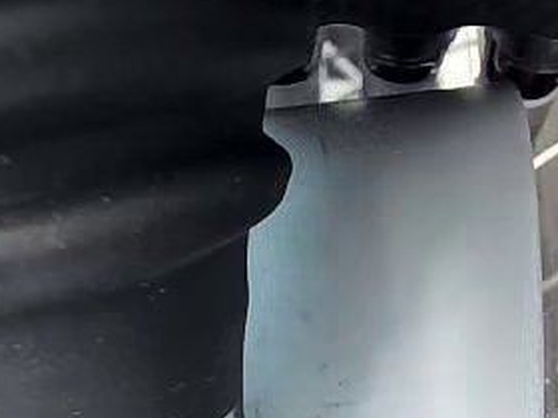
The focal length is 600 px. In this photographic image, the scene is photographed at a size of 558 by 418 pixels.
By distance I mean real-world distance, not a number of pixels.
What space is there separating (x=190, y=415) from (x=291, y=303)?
0.03 m

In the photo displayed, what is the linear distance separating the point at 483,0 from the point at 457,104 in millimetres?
13

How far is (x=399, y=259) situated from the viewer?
0.08m

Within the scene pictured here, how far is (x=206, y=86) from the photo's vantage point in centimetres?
5.6

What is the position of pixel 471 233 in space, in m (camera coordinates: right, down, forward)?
(0.026, 0.003, 0.081)

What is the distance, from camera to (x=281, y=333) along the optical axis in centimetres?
8.1

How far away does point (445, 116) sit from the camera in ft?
0.30

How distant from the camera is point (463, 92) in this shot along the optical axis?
0.301ft

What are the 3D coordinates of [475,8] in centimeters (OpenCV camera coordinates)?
(2.6, -2.6, 8.6)

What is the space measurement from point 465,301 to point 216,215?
3.8 cm

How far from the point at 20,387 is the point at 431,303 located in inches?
1.96

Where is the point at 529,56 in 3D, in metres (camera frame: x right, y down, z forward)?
(0.037, -0.022, 0.094)

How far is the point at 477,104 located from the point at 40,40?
0.202 feet

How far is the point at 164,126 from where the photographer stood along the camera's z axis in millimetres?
56

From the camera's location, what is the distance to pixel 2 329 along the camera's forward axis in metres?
0.06

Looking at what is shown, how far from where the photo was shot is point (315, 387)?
0.08 metres

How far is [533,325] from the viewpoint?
0.247ft
